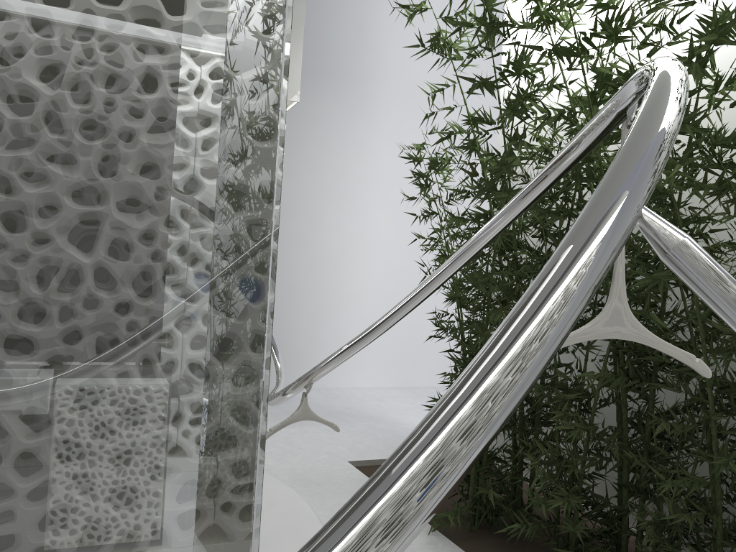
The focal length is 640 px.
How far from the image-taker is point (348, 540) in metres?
0.49

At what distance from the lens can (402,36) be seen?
364 inches

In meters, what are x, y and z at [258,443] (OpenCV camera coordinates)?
(-0.25, 0.38, 1.44)

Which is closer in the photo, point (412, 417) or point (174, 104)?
point (174, 104)

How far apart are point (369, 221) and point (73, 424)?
789 centimetres

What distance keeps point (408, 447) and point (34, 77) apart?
1.13 m

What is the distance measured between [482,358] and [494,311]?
3.19 m

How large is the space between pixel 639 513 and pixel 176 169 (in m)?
3.02

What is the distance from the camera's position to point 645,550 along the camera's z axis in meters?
3.20

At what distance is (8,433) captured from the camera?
124 centimetres

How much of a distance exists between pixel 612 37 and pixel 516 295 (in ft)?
5.21

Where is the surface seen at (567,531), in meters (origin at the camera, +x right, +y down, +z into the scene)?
(1.05, 1.35, 3.37)

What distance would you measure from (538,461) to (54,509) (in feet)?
9.22

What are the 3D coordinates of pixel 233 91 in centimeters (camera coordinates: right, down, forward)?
(-30, -41, 141)

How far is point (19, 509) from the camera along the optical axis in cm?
125

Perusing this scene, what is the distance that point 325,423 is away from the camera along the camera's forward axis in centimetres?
304

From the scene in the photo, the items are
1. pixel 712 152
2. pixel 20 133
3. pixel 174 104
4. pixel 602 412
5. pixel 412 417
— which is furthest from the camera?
pixel 412 417

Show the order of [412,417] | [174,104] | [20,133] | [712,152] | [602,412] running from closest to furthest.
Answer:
[20,133] < [174,104] < [712,152] < [602,412] < [412,417]

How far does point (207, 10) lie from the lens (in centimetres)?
138

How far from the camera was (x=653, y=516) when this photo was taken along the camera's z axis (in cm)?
309

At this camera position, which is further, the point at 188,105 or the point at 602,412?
the point at 602,412

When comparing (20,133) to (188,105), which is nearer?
(20,133)

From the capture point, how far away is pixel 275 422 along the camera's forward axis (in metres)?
6.52
